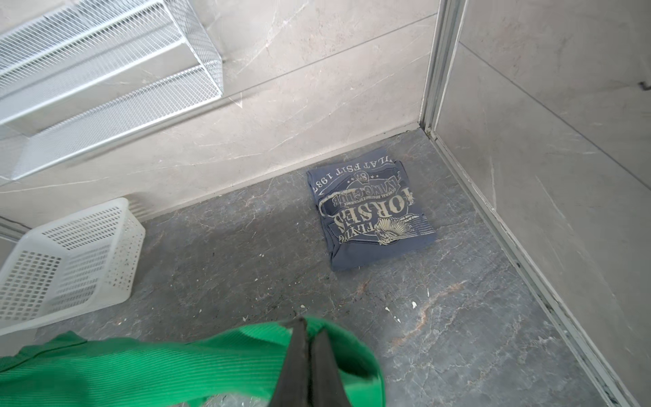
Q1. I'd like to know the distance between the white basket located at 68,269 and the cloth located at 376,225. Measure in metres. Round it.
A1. Roughly 0.86 metres.

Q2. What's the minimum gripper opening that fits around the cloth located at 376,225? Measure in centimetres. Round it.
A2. That'd be about 20 centimetres.

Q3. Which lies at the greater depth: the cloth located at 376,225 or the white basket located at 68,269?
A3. The white basket is more distant.

